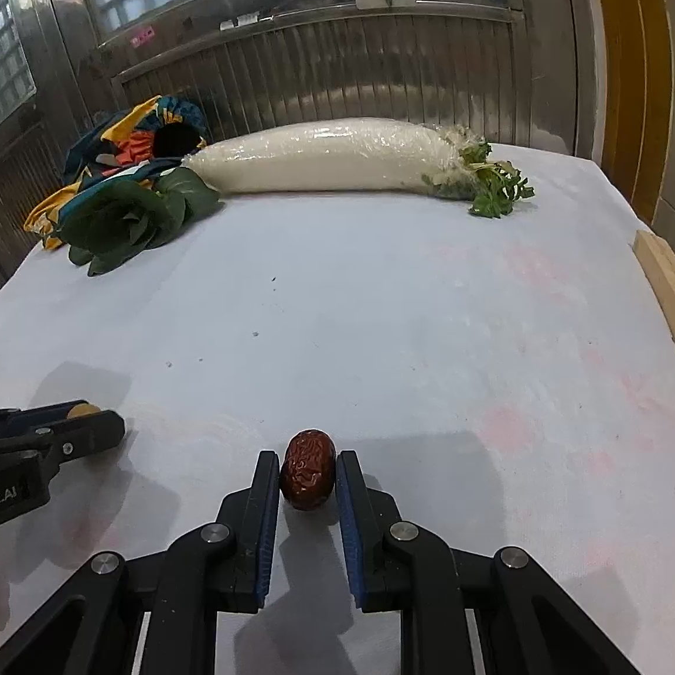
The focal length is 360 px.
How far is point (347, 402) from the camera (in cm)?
15.9
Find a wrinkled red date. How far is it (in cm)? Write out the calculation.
Location: (308, 475)
Endpoints: (307, 430), (307, 510)
Span in pixels = 510 - 430 = 80 px
True span: about 2.8 cm
Distance = focal length * true span / span in pixels = 360 * 2.8 / 80 = 12.6 cm
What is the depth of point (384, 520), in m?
0.085
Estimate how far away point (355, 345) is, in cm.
18.0
